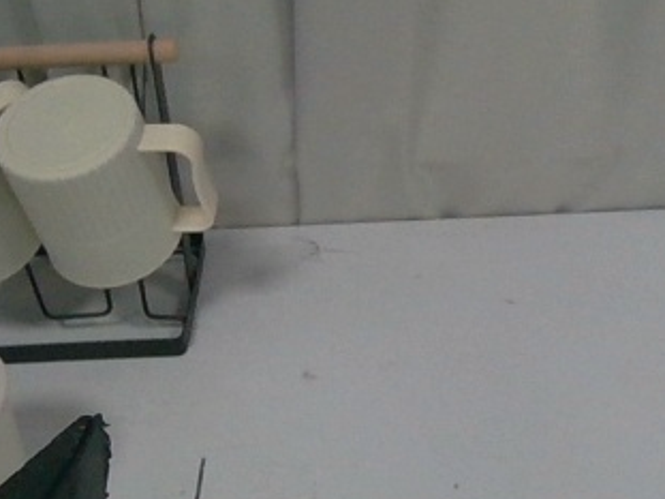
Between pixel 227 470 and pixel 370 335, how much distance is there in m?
0.136

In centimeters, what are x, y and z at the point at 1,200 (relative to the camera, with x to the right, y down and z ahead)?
(-17.8, -2.7, 46.1)

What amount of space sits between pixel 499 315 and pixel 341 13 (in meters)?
0.218

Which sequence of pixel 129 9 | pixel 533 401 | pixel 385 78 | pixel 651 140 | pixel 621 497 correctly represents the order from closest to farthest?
pixel 621 497
pixel 533 401
pixel 129 9
pixel 385 78
pixel 651 140

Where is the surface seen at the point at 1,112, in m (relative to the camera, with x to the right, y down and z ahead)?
(-0.177, -0.073, 0.455)

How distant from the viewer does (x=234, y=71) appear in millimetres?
565

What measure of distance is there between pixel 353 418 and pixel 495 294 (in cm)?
15.0

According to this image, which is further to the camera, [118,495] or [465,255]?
[465,255]

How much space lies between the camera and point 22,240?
487 mm

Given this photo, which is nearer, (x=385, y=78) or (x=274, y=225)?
(x=385, y=78)

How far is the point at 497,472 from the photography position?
0.438 metres

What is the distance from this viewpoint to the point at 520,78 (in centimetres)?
57.2

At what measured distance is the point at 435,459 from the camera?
17.60 inches

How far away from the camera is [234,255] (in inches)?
24.63

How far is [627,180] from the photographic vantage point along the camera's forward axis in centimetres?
63.4

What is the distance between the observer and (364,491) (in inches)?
16.95

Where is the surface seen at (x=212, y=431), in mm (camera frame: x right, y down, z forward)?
(-65, 99, 471)

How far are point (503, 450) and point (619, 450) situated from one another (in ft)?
0.199

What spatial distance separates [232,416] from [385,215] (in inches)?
9.02

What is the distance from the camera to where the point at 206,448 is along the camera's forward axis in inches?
18.10

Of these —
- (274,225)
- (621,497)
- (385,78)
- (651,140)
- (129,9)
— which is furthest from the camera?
(274,225)

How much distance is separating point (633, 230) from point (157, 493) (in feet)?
1.305
